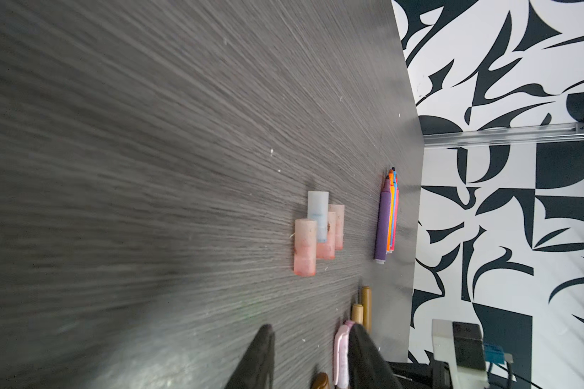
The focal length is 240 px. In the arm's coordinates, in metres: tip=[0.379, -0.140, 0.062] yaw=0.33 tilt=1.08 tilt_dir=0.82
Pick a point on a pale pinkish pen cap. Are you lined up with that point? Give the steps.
Pale pinkish pen cap: pixel (304, 225)
Spot straight below the gripper: (222, 309)
Error right in the picture ≈ 0.062 m
Error up in the picture ≈ 0.034 m
Picture right, in the arm's axes = (cos(yaw), sin(yaw)) = (cos(0.33), sin(0.33)) = (0.946, 0.324)
Picture up, in the arm's axes = (-sin(yaw), cos(yaw)) = (-0.324, 0.946)
Move = error right × picture right + error up × picture up = 0.062 × (0.946, 0.324) + 0.034 × (-0.324, 0.946) = (0.048, 0.052) m
Target = tip + move = (0.379, -0.140) + (0.048, 0.052) = (0.427, -0.088) m
Length of the move = √(0.048² + 0.052²) = 0.071 m
Lined up (within 0.02 m)? 0.071 ≥ 0.02, so no
